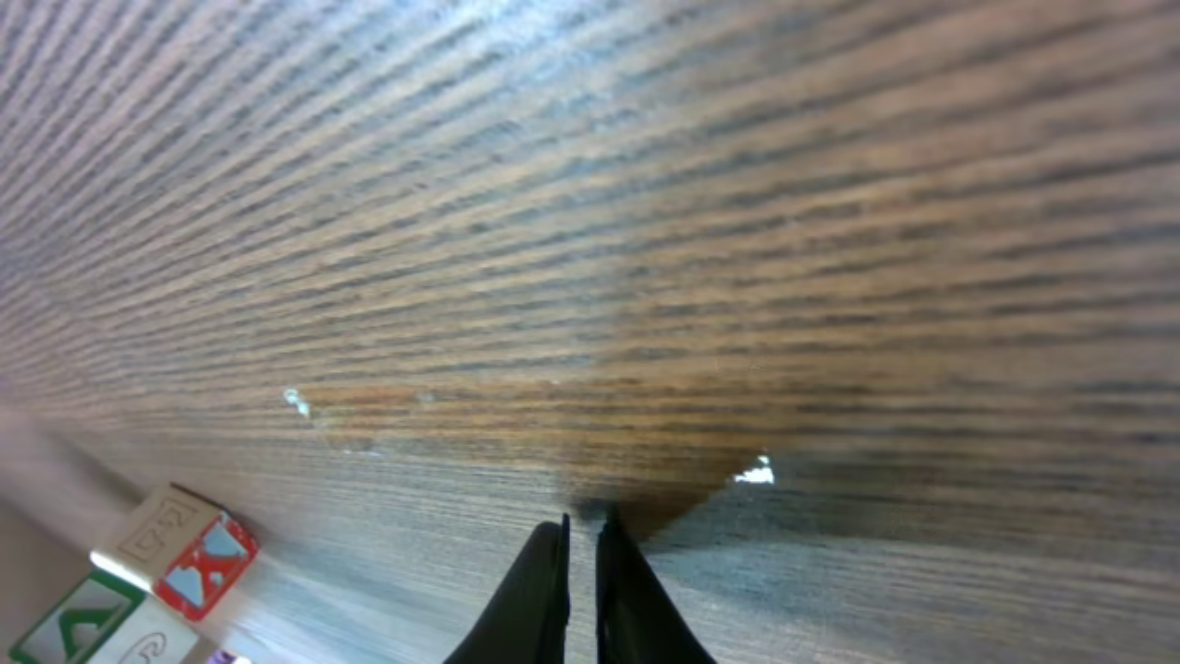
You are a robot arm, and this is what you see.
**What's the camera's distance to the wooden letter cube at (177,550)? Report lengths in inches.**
7.5 in.

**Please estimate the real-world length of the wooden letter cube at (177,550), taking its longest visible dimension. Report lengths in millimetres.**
41 mm.

